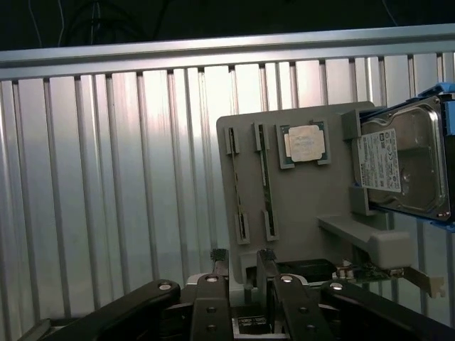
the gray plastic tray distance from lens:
0.359 m.
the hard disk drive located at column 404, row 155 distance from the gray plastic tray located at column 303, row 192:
0.129 m.
